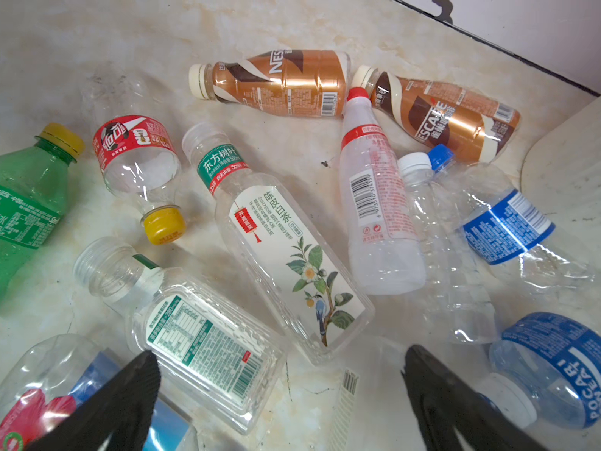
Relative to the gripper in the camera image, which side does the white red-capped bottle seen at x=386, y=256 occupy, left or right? Right.
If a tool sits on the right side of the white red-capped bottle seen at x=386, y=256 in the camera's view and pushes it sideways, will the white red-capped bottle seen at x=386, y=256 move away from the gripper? No.
